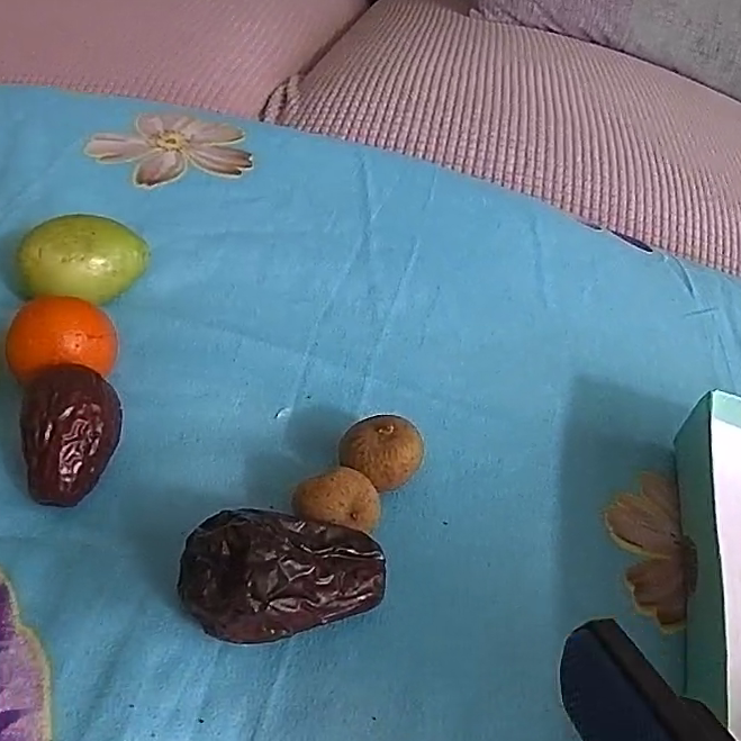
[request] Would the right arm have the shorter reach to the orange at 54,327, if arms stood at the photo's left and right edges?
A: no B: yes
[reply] A
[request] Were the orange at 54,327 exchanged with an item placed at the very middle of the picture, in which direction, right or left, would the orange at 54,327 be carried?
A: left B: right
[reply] B
